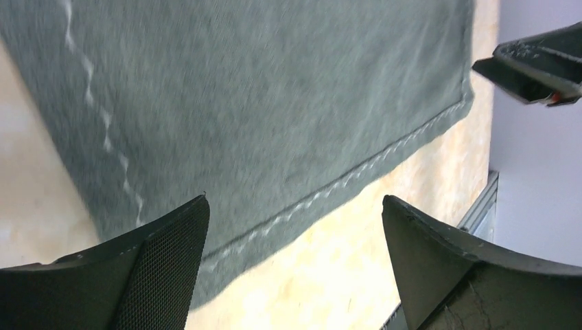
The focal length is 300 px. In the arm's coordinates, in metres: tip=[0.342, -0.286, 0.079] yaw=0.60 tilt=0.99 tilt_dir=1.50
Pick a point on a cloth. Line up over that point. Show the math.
Cloth: at (257, 102)
Spot straight below the gripper: (232, 184)
Error right in the image ~ 0.019 m
Error up in the image ~ 0.052 m
Image right, in the arm's axes = (cos(yaw), sin(yaw)) = (cos(0.60), sin(0.60)) = (0.825, 0.565)
Image up, in the arm's axes = (-sin(yaw), cos(yaw)) = (-0.565, 0.825)
Move = error right * image right + error up * image up = 0.019 * (0.825, 0.565) + 0.052 * (-0.565, 0.825) = (-0.014, 0.054) m
New position = tip + move = (0.342, -0.286) + (-0.014, 0.054) = (0.328, -0.232) m
Length of the move = sqrt((-0.014)**2 + 0.054**2) = 0.056 m
Lined up already (within 0.02 m)? 0.056 >= 0.02, so no
